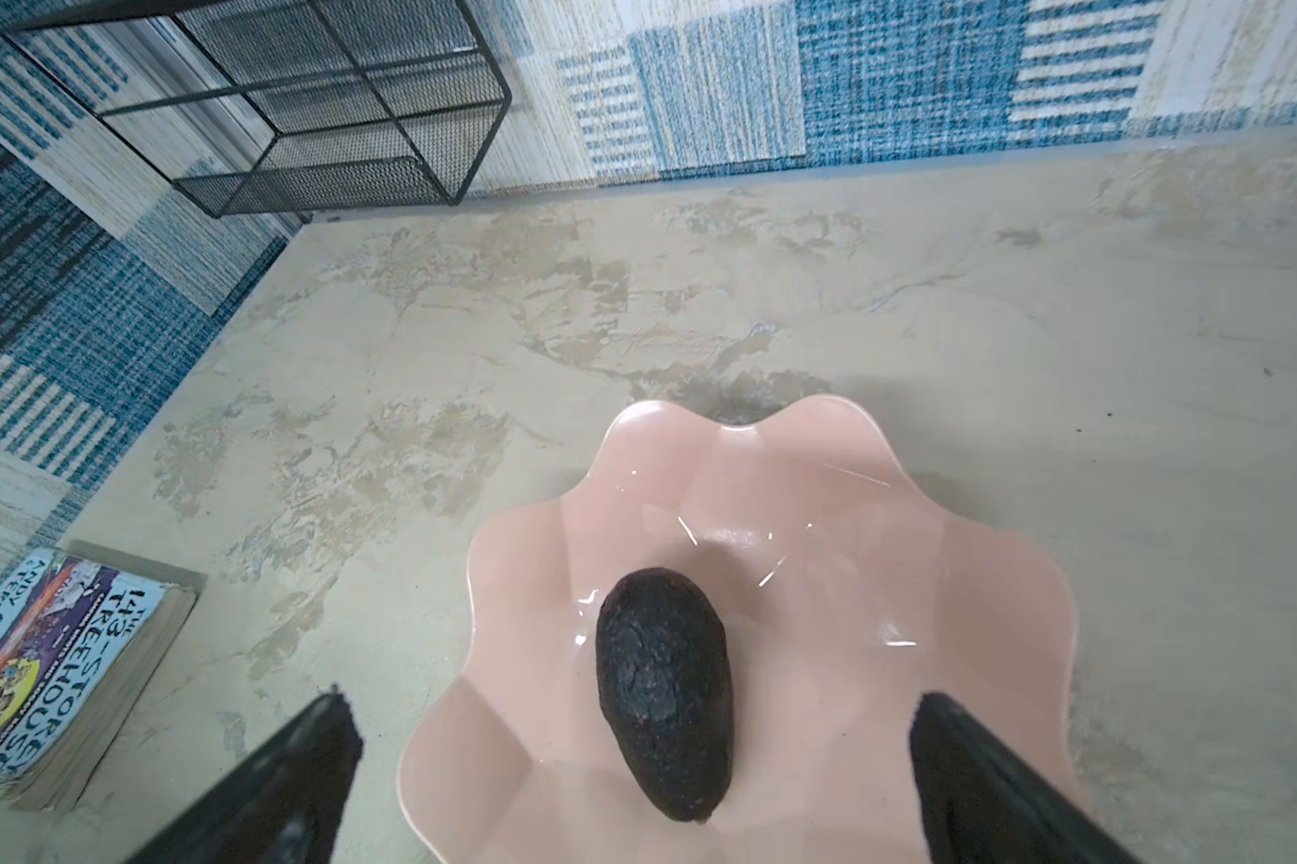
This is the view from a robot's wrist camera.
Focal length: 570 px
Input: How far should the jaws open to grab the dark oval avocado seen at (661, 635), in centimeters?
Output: roughly 5.4 cm
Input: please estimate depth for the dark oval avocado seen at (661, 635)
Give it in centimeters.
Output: Roughly 22.9 cm.
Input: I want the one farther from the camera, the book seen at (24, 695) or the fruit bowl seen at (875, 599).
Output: It would be the book.
